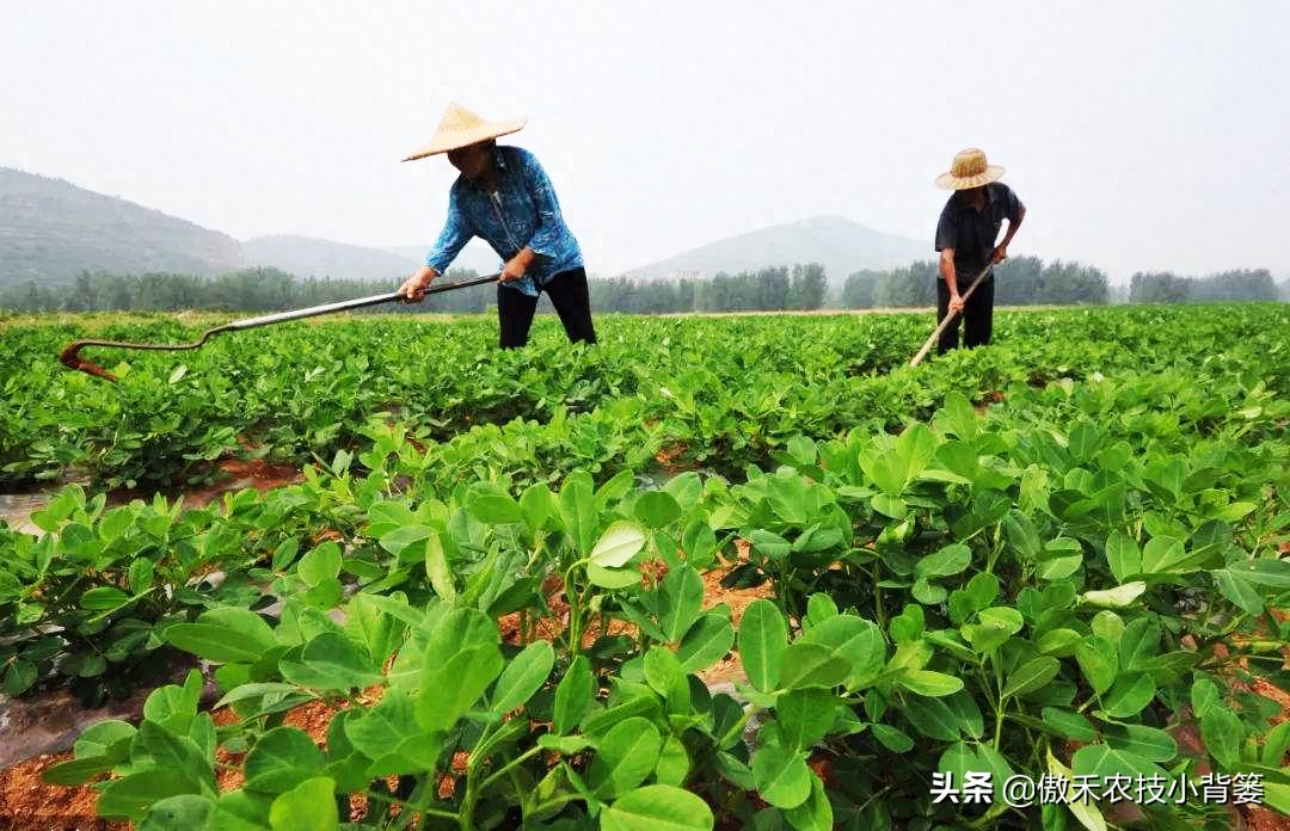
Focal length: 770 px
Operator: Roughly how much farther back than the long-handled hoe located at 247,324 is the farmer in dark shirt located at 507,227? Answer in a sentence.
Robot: The front-to-back separation from the long-handled hoe located at 247,324 back to the farmer in dark shirt located at 507,227 is 0.4 metres.
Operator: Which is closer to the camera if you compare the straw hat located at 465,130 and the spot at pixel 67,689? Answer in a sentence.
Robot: Measured from the camera, the closer of the straw hat located at 465,130 and the spot at pixel 67,689 is the spot at pixel 67,689.
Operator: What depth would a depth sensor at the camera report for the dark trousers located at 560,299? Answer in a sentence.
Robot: In camera coordinates, the dark trousers located at 560,299 has a depth of 2.8 metres.
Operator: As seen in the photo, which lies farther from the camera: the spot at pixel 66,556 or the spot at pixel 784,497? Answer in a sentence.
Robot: Of the spot at pixel 66,556 and the spot at pixel 784,497, the more remote from the camera is the spot at pixel 66,556.
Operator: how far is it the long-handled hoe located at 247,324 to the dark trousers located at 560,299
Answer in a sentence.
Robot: The straight-line distance between the long-handled hoe located at 247,324 and the dark trousers located at 560,299 is 1.0 metres.
